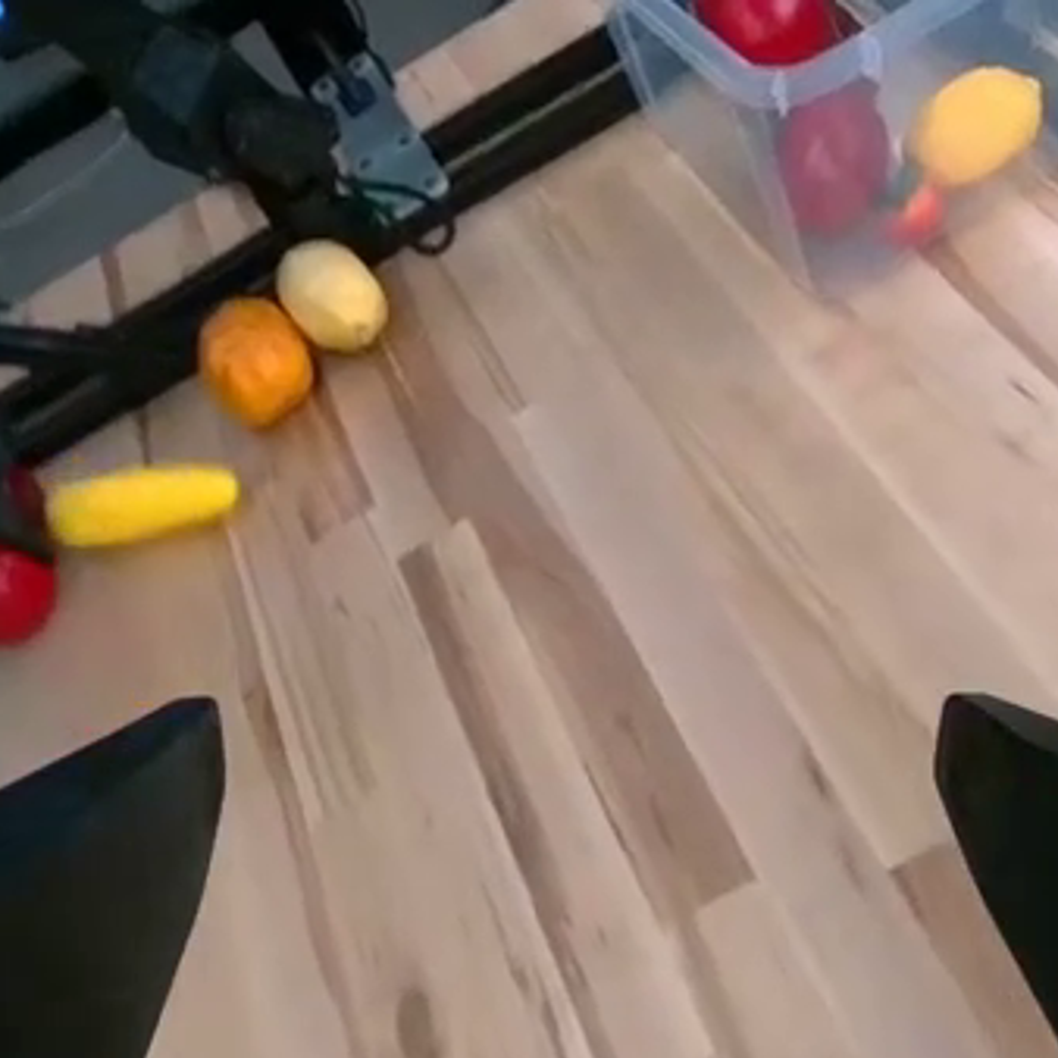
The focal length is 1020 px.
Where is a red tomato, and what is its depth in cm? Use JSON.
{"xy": [831, 139], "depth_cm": 43.0}
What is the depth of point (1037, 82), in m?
0.46
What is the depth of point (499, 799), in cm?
45.2
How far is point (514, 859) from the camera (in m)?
0.44
